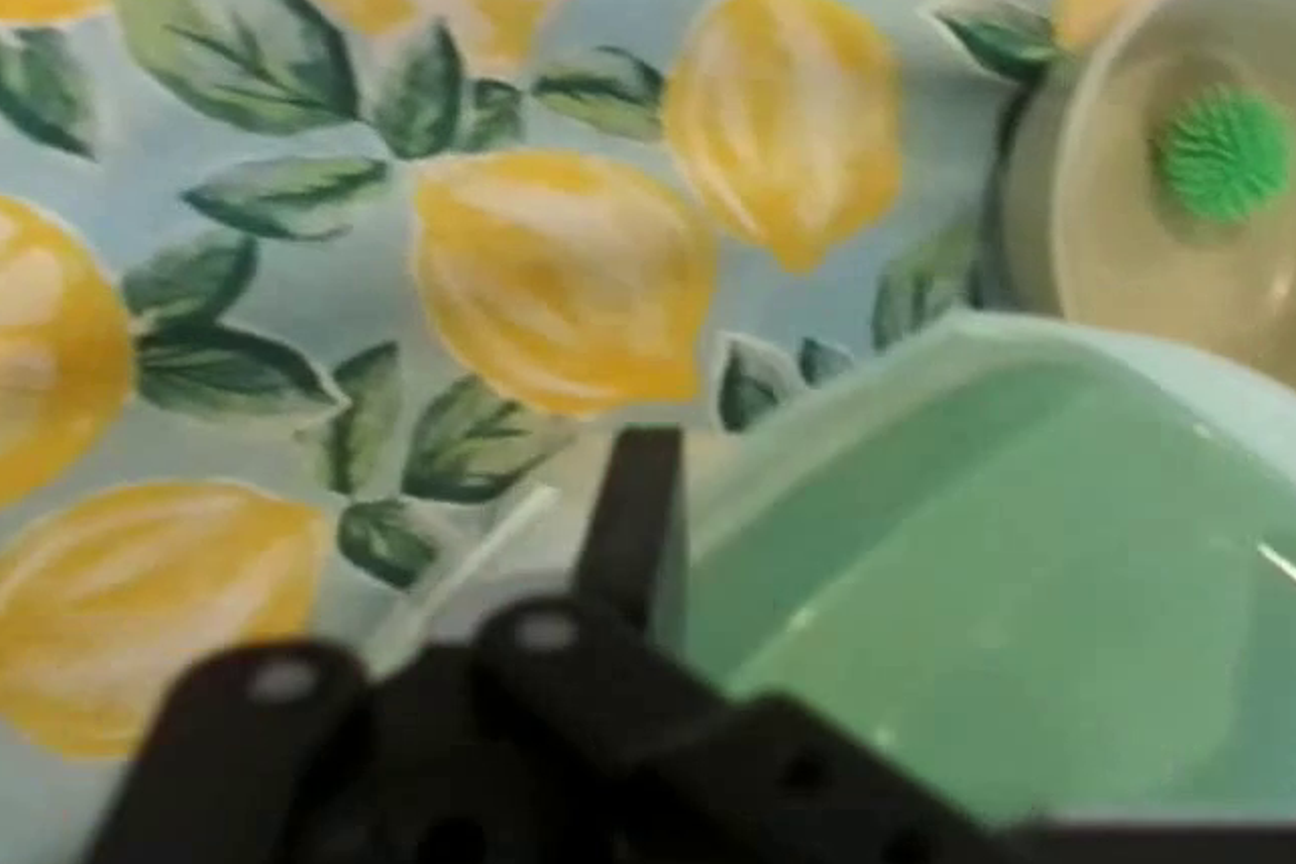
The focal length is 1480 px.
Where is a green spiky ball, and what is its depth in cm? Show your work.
Position in the image: (1226, 158)
Endpoints: (1176, 204), (1274, 106)
Size in the image = sqrt((1274 - 1176)**2 + (204 - 106)**2) = 139 px
True size ~ 4.1 cm
Depth = focal length * true size / size in the image = 1480 * 4.1 / 139 = 43.7 cm
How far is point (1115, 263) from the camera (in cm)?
43.3
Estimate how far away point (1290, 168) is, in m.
0.441
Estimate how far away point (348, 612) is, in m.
0.370
